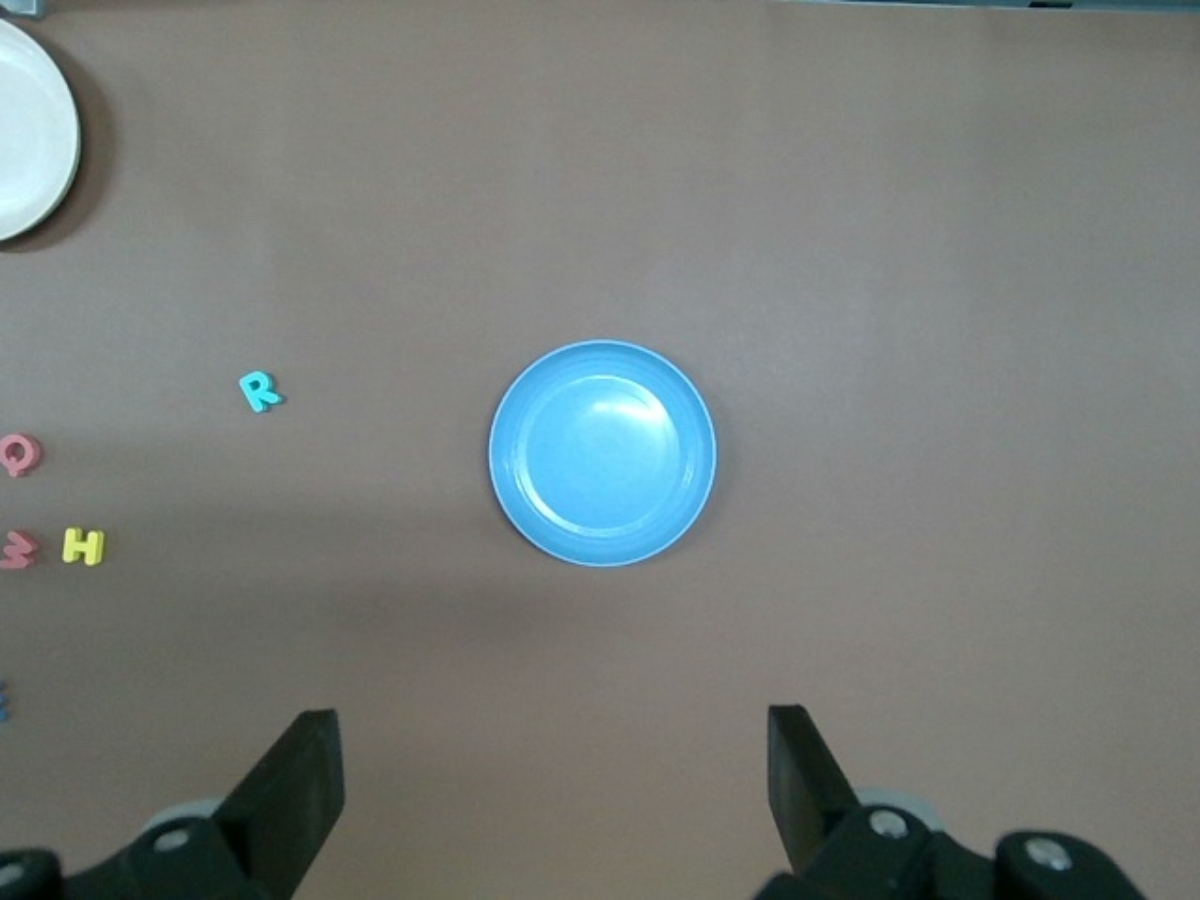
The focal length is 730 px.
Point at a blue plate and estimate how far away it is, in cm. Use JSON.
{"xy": [602, 450], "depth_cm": 64.5}
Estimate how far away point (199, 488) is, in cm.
65.9
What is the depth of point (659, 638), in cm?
66.0
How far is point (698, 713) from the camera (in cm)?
66.2
